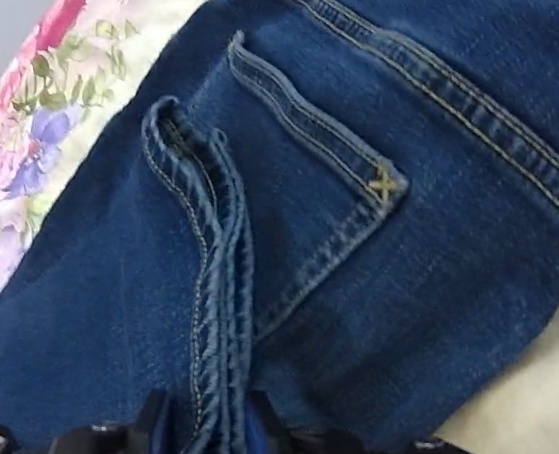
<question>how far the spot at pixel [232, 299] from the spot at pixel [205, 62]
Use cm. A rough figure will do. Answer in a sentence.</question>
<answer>Measured in 3D, the distance from the spot at pixel [232, 299] to the spot at pixel [205, 62] is 14 centimetres.</answer>
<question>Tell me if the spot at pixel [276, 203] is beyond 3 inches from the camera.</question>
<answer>yes</answer>
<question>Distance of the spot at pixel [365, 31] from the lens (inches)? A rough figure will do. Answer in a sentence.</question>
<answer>From where the picture was taken, the spot at pixel [365, 31] is about 7 inches away.</answer>
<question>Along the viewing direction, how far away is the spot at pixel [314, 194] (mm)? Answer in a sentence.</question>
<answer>The camera is separated from the spot at pixel [314, 194] by 169 millimetres.</answer>
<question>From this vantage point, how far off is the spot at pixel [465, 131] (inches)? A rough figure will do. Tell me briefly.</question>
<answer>The depth of the spot at pixel [465, 131] is 5 inches.</answer>
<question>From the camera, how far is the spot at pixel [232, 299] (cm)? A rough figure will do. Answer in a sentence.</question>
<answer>Measured from the camera, the spot at pixel [232, 299] is 15 centimetres away.</answer>
